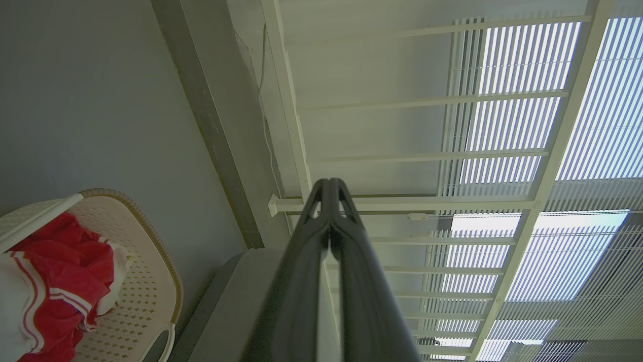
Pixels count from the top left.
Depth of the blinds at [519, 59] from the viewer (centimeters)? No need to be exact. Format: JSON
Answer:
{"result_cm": 67}
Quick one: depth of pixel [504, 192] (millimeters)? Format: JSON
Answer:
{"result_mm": 900}
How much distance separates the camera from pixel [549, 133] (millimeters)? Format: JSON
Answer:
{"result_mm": 724}
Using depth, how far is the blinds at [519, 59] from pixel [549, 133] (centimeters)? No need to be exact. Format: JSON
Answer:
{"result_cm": 25}
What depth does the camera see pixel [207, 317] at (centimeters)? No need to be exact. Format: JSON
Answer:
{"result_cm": 57}
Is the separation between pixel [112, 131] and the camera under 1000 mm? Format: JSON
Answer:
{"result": true}
